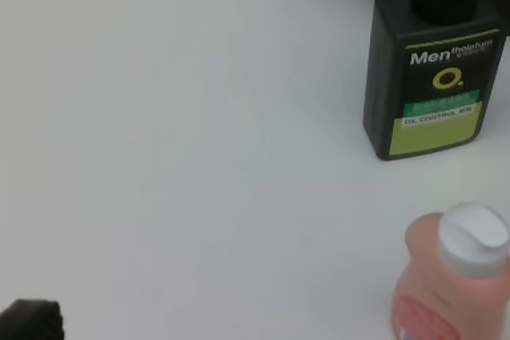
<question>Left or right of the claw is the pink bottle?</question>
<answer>Right.</answer>
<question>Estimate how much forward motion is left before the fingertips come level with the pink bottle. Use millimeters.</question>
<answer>214 mm.</answer>
